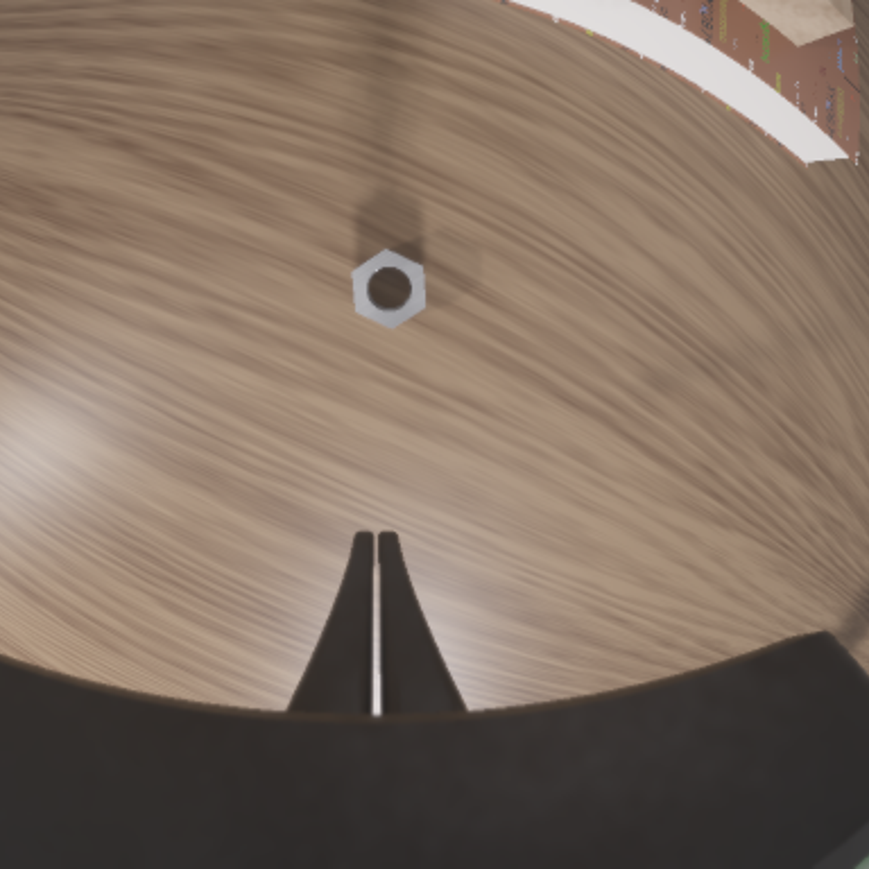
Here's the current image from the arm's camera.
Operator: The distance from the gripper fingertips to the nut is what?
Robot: The gap is 2.4 inches.
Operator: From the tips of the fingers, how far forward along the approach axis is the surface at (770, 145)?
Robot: Something like 1.4 inches.
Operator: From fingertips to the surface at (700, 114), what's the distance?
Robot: I estimate 6.7 inches.
